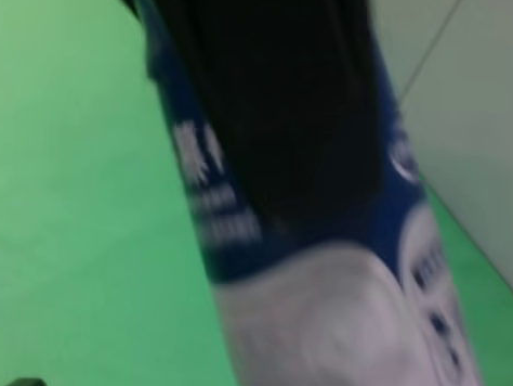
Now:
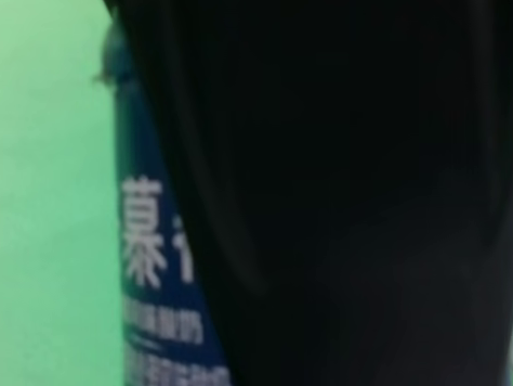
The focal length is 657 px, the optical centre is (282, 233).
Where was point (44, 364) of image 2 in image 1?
[109, 367]
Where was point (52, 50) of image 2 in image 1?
[84, 98]
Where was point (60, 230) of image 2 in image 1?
[109, 252]
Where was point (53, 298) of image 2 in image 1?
[110, 311]
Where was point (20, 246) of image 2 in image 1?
[77, 270]
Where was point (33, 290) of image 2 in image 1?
[92, 305]
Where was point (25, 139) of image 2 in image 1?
[70, 178]
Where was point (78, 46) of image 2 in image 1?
[106, 91]
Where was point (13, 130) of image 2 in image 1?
[59, 172]
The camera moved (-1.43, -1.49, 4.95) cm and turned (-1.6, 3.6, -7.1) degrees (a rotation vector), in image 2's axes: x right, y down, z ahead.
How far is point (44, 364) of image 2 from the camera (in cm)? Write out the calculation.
Same point in image 1: (109, 367)
Lens distortion: small
Corrected for the turn = (109, 367) rotated by (1.6, -3.6, 7.1) degrees = (51, 325)
Shift in y = 325 - 364 = -39 px
Pixels from centre = 325 - 233 = 92 px
Depth = (focal length * move down - pixels from centre * move ahead) / shift = (657 * (-1.49) - 92 * 4.95) / (-39) = (-978.93 - 455.4) / (-39) = -1434.33 / (-39) = 36.8 cm
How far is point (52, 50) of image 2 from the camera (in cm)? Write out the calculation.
Same point in image 1: (84, 98)
Lens distortion: small
Corrected for the turn = (84, 98) rotated by (1.6, -3.6, 7.1) degrees = (57, 49)
Shift in x = 57 - 52 = 5 px, too small to triangulate
Estimated depth ~ 49.0 cm
